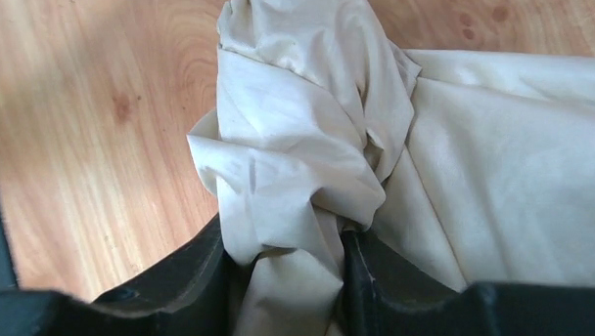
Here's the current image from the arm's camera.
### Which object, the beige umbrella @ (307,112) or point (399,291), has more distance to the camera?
The beige umbrella @ (307,112).

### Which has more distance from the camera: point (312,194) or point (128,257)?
Point (128,257).

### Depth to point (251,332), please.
9.3cm.

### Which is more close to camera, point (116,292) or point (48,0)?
Point (116,292).

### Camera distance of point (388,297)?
7.3cm.

